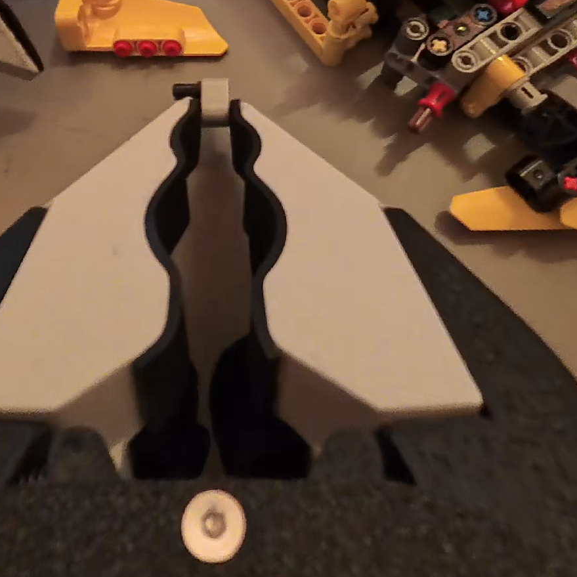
closest to cam between pixel (505, 81) and pixel (539, 245)? Reply in plain English.
Pixel (505, 81) sits closer.

What's the z-distance of pixel (318, 14) from the camera? Reply in plain English.
Around 0.158m.

Estimate how far from the lens pixel (572, 388) is. Reply in plain English.
0.075m.

pixel (380, 325) vs pixel (269, 497), which is further away
Reply in plain English.
Pixel (380, 325) is the farther one.

